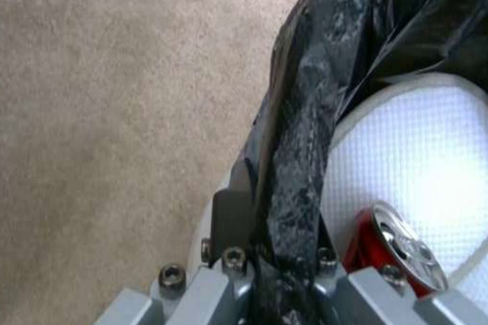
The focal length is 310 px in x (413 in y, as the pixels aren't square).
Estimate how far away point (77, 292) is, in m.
0.341
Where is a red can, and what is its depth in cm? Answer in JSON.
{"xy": [384, 244], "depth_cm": 17.5}
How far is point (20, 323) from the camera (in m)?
0.315
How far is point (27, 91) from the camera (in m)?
0.385
